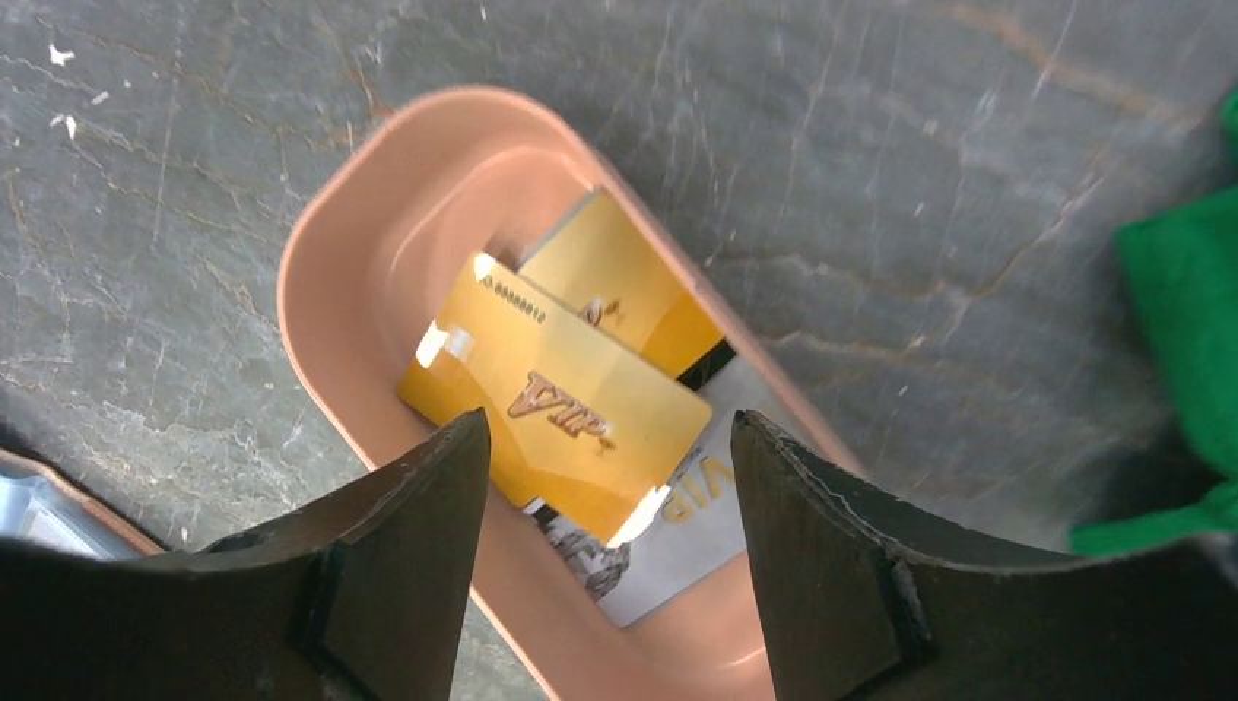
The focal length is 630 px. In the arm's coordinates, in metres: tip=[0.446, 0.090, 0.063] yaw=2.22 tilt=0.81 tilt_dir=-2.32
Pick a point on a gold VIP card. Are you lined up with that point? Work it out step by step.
Gold VIP card: pixel (599, 422)
Spot straight below the gripper: (631, 399)
Error right in the picture ≈ -0.010 m
Error up in the picture ≈ -0.008 m
Picture right, in the arm's axes = (cos(yaw), sin(yaw)) = (cos(2.22), sin(2.22)) = (-0.605, 0.797)
Picture up, in the arm's axes = (-sin(yaw), cos(yaw)) = (-0.797, -0.605)
Move = error right × picture right + error up × picture up = -0.010 × (-0.605, 0.797) + (-0.008) × (-0.797, -0.605) = (0.012, -0.003) m
Target = tip + move = (0.446, 0.090) + (0.012, -0.003) = (0.458, 0.087) m
Distance to move = √(0.012² + (-0.003)²) = 0.012 m
Lined up (within 0.02 m)? 0.012 < 0.02, so yes
